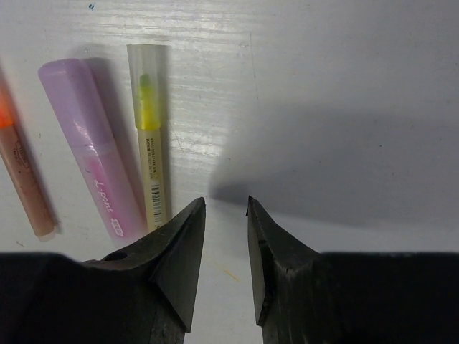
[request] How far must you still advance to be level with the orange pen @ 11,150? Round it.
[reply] 0.03 m
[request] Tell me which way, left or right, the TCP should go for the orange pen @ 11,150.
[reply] left
